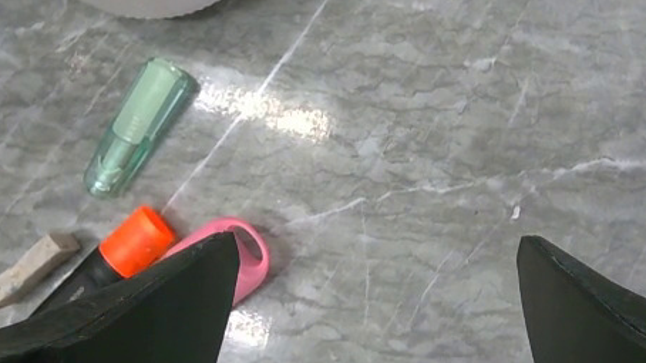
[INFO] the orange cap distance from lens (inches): 11.8
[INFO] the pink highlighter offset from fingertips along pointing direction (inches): 2.5
